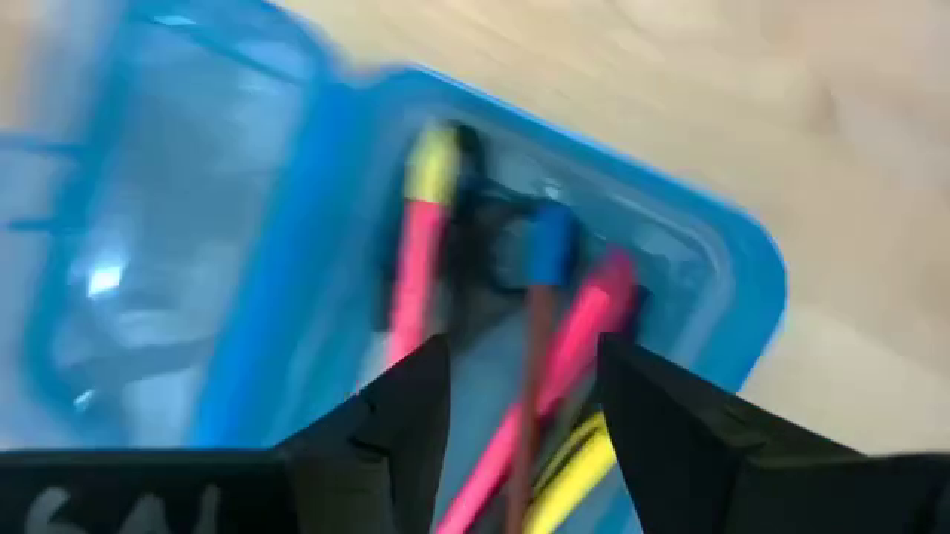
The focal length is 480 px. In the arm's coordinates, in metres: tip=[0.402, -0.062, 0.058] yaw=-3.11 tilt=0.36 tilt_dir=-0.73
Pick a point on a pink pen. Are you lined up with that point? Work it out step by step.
Pink pen: pixel (598, 312)
Where the gripper would land: (546, 314)
Gap right in the picture ≈ 0.016 m
Gap up in the picture ≈ 0.001 m
Picture right, in the arm's axes = (cos(yaw), sin(yaw)) = (cos(-3.11), sin(-3.11)) = (-1.000, -0.032)
Picture up, in the arm's axes = (-sin(yaw), cos(yaw)) = (0.032, -1.000)
Move = gap right × picture right + gap up × picture up = 0.016 × (-1.000, -0.032) + 0.001 × (0.032, -1.000) = (-0.016, -0.002) m
Goal = tip + move = (0.402, -0.062) + (-0.016, -0.002) = (0.386, -0.064) m
Length of the move = √((-0.016)² + (-0.002)²) = 0.016 m
Lined up (within 0.02 m)? 0.016 < 0.02, so yes
